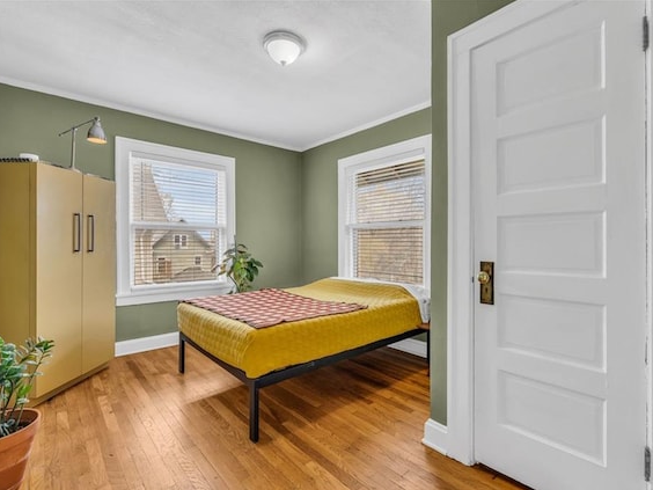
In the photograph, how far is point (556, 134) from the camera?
1.42m

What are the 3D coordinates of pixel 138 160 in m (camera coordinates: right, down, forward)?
(-1.97, -0.89, 3.62)

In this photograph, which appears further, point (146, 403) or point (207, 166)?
point (207, 166)

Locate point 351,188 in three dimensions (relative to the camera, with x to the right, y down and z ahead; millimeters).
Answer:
(310, -706, 4268)

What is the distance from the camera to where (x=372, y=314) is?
275 centimetres

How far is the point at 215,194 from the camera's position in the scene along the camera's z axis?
4.18 m

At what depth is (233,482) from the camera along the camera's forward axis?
1.62 meters

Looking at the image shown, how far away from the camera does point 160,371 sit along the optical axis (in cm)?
304

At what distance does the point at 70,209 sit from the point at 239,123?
1.95m

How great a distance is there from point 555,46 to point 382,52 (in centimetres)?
131

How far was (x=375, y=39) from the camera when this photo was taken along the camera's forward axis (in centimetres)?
232

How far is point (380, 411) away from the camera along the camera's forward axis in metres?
2.30

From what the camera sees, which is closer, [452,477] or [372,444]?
[452,477]

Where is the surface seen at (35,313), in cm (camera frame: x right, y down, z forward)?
(-200, 47, 237)

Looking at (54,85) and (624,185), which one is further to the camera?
(54,85)

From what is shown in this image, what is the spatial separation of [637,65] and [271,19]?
72.8 inches

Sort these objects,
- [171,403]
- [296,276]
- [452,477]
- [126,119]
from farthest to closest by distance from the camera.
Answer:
1. [296,276]
2. [126,119]
3. [171,403]
4. [452,477]

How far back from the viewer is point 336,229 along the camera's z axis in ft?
14.4

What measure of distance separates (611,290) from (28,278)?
331cm

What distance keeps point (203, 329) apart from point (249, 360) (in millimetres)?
668

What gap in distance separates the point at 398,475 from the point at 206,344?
151 centimetres

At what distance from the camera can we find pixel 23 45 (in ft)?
7.86

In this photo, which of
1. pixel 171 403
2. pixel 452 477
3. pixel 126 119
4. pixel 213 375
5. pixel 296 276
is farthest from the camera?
pixel 296 276
